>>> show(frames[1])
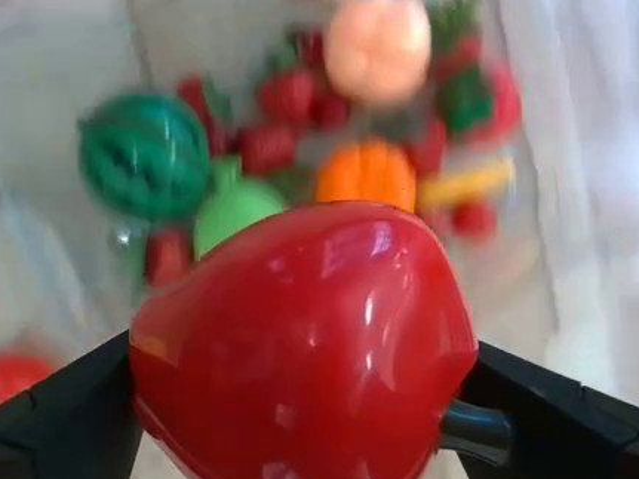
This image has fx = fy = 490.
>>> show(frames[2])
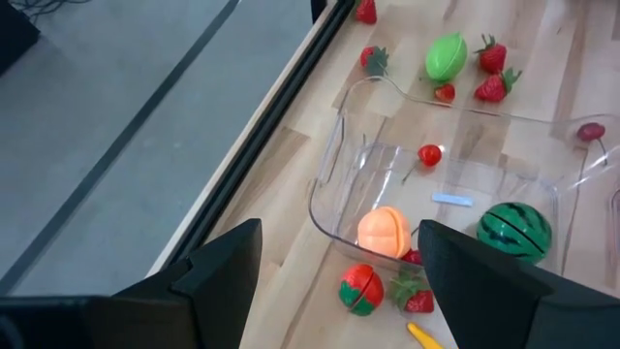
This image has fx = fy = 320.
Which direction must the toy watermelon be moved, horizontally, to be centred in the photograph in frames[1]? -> Right
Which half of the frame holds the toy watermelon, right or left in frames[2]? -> Right
